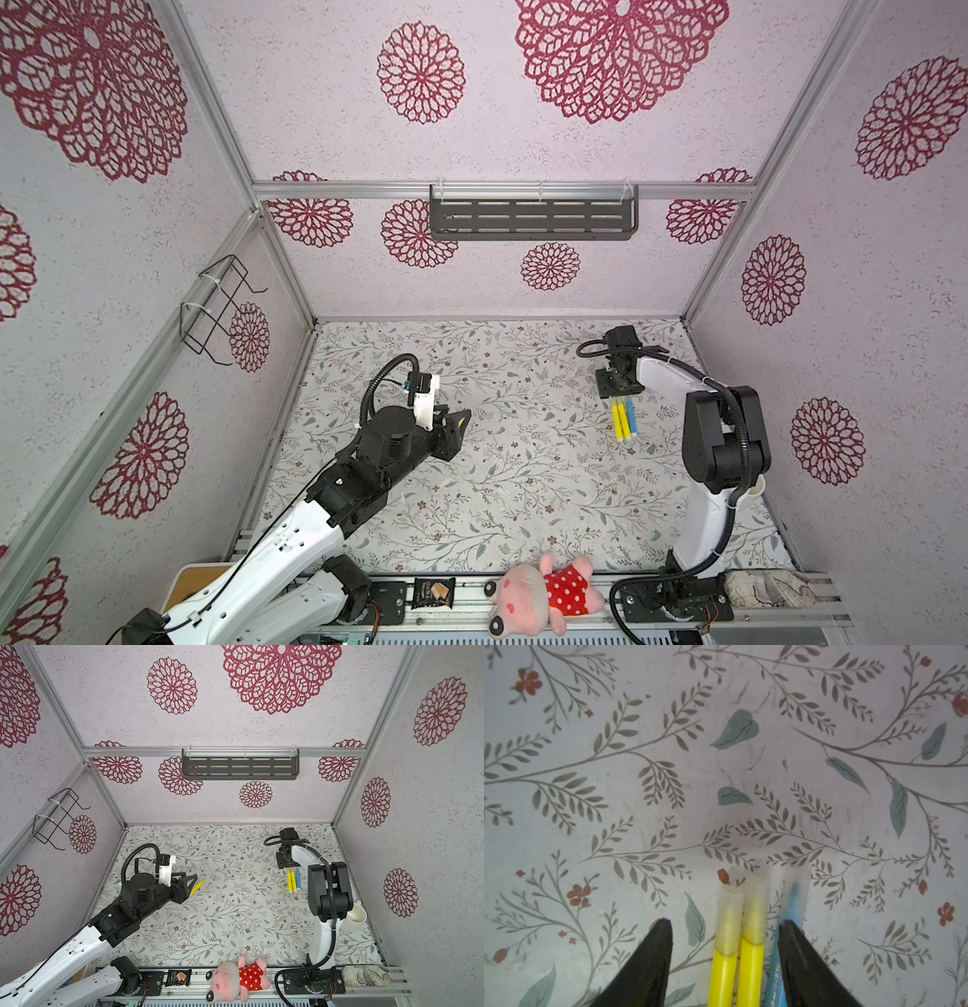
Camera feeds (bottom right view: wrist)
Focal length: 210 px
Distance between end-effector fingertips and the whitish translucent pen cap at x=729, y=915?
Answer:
3.6 cm
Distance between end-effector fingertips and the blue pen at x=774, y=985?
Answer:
7.8 cm
